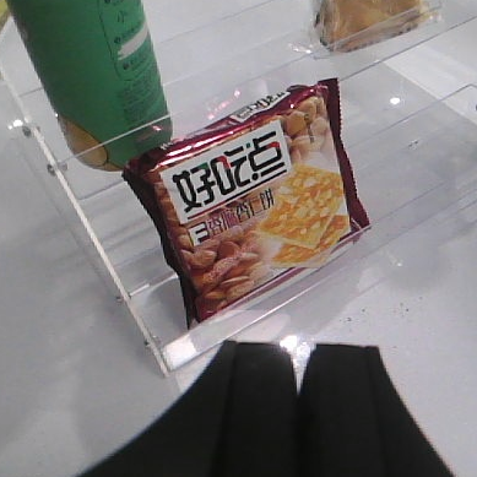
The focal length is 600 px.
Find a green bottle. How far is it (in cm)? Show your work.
Pixel: (83, 31)
Opposite edges: (43, 83), (150, 38)
Size in the image = √((150 - 43)² + (83 - 38)²) = 116 px
Actual size ≈ 6.2 cm
Depth = focal length · actual size / size in the image = 600 · 6.2 / 116 = 32.1 cm
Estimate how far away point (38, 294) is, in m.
0.440
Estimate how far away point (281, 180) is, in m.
0.378
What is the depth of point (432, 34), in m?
0.457
